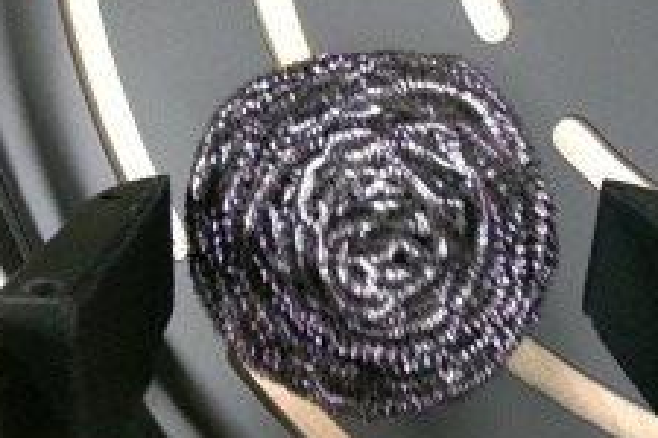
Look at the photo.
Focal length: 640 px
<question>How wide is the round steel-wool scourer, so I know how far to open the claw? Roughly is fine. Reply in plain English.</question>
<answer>The round steel-wool scourer has a width of 5 centimetres.</answer>
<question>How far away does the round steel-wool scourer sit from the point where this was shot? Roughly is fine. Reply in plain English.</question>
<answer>The camera is separated from the round steel-wool scourer by 9 centimetres.</answer>
